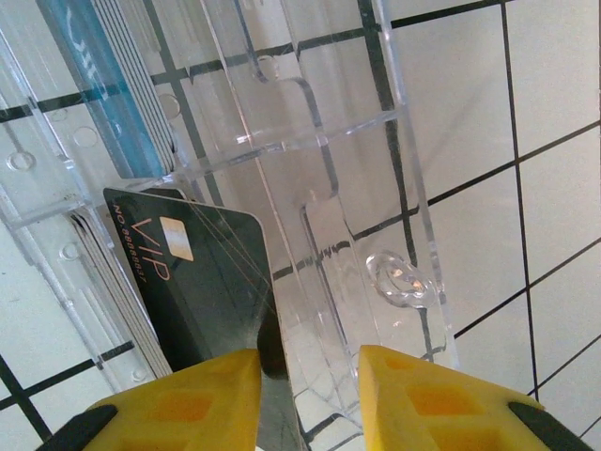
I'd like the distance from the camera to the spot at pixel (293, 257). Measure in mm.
roughly 188 millimeters
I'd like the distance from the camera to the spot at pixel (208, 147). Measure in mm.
roughly 160 millimeters
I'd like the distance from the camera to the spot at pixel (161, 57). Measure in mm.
roughly 146 millimeters
